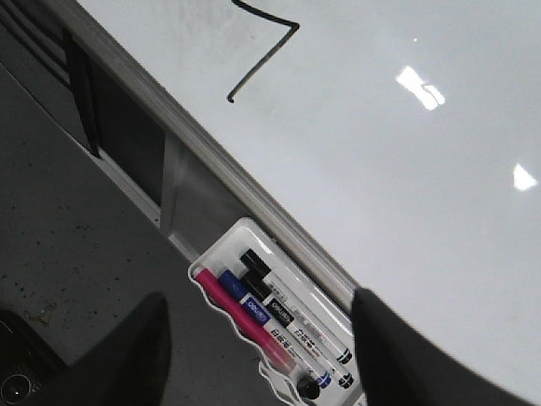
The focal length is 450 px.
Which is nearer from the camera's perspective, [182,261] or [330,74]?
[330,74]

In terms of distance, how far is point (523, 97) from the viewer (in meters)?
0.236

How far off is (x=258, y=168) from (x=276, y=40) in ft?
0.267

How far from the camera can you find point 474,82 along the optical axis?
0.243 m

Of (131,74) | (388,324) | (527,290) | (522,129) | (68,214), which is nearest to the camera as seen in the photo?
(388,324)

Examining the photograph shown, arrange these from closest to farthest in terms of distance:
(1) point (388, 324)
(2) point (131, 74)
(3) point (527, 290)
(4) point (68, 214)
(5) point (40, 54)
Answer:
(1) point (388, 324) < (3) point (527, 290) < (2) point (131, 74) < (5) point (40, 54) < (4) point (68, 214)

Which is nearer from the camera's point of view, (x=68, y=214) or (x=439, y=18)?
(x=439, y=18)

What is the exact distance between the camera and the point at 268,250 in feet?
1.484

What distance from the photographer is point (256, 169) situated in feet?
1.008

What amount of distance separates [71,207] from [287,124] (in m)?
0.963

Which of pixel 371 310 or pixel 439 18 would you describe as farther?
pixel 439 18

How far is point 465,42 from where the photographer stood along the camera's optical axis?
0.239 meters

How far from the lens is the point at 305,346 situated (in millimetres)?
433

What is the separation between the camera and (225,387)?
3.421ft

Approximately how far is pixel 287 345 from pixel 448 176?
241 millimetres

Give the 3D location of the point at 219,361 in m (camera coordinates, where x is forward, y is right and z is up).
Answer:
(1.060, -0.118, -0.367)

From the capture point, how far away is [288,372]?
427 millimetres

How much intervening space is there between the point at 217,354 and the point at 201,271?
27.36 inches

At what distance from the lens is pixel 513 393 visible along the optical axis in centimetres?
28.0

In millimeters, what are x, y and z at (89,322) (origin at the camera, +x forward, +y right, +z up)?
(1024, -404, -267)

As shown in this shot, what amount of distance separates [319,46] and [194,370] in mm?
926

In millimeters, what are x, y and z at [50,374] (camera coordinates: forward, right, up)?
(879, -421, -329)

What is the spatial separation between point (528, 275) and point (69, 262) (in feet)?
3.336
